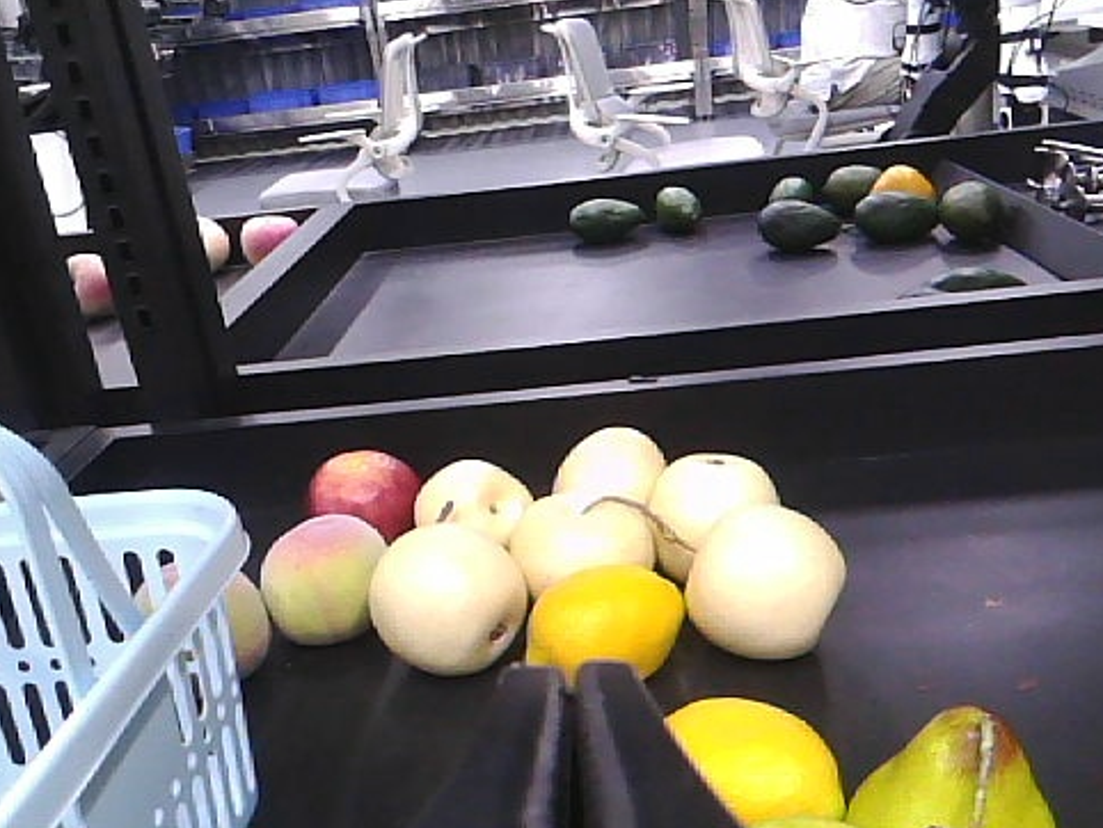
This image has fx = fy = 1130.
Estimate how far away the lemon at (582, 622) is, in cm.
58.6
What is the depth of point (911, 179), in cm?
134.6
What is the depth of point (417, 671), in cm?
63.3
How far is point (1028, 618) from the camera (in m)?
0.61
